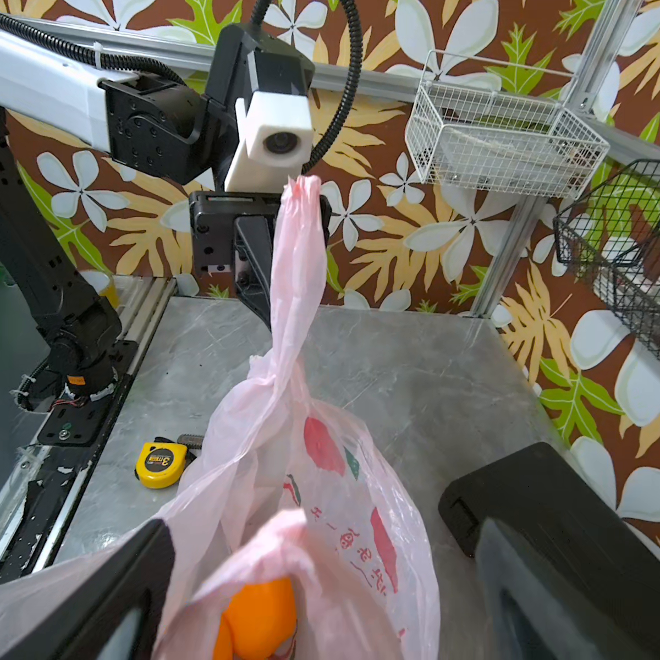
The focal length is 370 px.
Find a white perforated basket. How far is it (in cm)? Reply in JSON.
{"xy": [481, 122], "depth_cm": 64.4}
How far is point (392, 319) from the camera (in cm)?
82.2
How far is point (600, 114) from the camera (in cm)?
60.9
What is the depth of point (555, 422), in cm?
67.7
